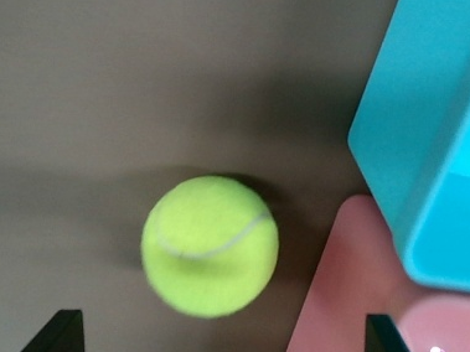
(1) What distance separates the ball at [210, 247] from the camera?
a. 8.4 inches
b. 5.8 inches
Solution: a
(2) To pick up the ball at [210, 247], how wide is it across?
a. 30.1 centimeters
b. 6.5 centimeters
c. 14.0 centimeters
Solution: b
